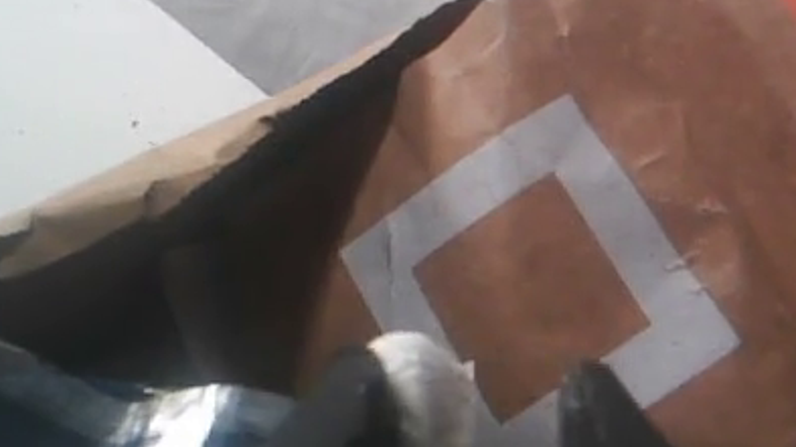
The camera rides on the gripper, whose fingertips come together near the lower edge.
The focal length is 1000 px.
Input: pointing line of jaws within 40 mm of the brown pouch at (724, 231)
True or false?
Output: False.
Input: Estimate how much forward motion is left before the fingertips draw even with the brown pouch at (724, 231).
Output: 9.1 cm.
